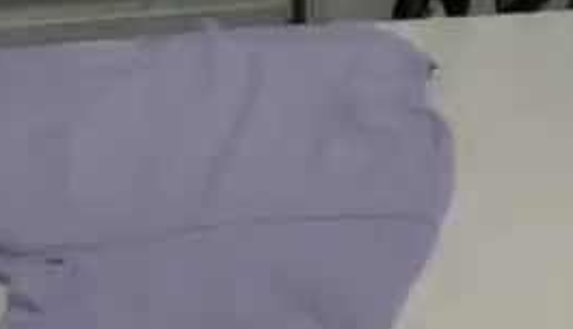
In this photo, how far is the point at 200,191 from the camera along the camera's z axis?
1.368ft

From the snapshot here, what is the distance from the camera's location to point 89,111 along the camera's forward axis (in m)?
0.565

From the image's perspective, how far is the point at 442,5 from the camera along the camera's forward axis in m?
1.135

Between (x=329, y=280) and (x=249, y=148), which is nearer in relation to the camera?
(x=329, y=280)

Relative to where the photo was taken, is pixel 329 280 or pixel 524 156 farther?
pixel 524 156

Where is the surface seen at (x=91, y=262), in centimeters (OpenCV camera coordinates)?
(-9.5, 4.9, 35.2)

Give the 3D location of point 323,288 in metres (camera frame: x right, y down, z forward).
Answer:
(0.017, 0.056, 0.317)

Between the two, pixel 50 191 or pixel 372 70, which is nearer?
pixel 50 191

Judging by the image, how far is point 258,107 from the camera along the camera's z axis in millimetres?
533

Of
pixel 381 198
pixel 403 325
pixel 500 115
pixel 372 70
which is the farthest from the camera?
pixel 372 70

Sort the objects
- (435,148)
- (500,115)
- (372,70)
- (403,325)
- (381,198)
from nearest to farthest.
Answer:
1. (403,325)
2. (381,198)
3. (435,148)
4. (500,115)
5. (372,70)

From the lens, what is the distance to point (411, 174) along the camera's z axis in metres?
0.407

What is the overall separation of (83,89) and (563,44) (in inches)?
16.04

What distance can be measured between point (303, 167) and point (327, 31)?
0.301 meters

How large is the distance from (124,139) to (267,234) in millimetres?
180

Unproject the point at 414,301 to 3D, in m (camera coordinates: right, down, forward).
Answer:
(0.055, 0.059, 0.304)

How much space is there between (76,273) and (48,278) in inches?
0.51

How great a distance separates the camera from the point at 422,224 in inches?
14.14

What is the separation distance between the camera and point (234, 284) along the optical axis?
0.326 metres

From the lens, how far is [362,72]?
0.582m

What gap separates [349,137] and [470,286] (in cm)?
17.4

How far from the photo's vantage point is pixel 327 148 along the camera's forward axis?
0.454 metres

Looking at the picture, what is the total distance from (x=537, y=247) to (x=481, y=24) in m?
0.407
